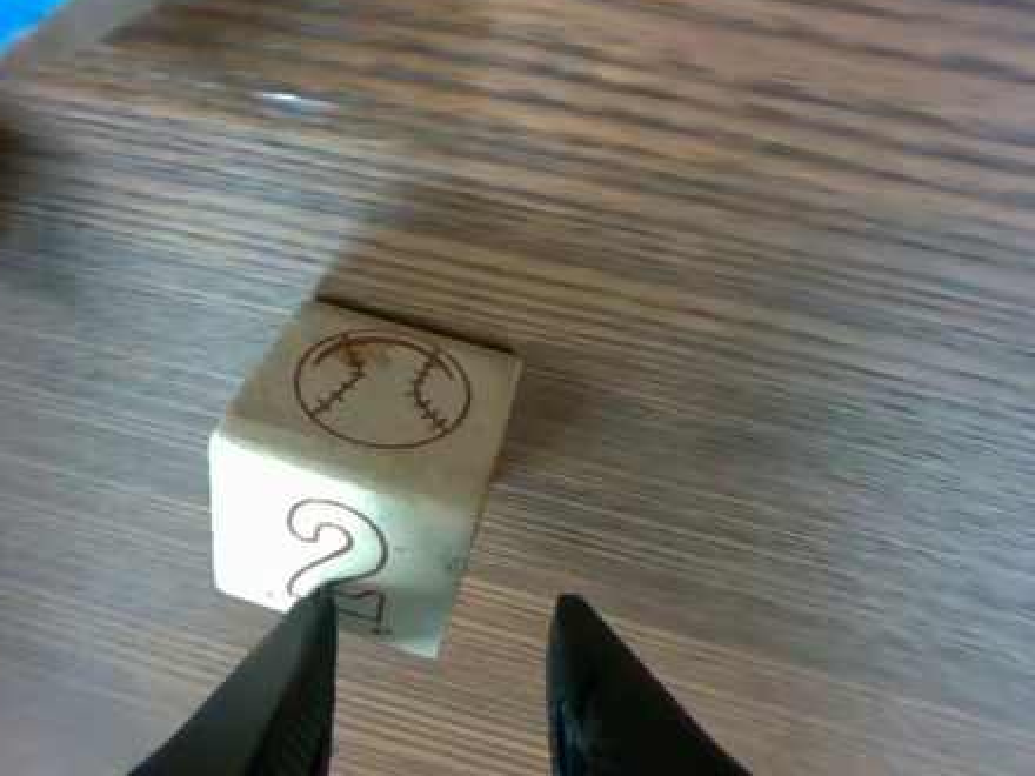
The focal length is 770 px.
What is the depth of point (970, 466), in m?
0.095
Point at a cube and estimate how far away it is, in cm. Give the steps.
Pixel: (361, 431)
Edge pixels: (214, 430), (480, 510)
Size in the image = sqrt((480 - 214)**2 + (510 - 430)**2) = 278 px
Actual size ~ 3.2 cm
Depth = focal length * actual size / size in the image = 770 * 3.2 / 278 = 8.9 cm
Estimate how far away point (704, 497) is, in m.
0.108
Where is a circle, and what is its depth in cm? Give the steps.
Pixel: (382, 384)
Edge pixels: (295, 389), (471, 389)
Size in the image = 471 - 295 = 176 px
Actual size ~ 2.2 cm
Depth = focal length * actual size / size in the image = 770 * 2.2 / 176 = 9.6 cm
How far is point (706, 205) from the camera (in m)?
0.083
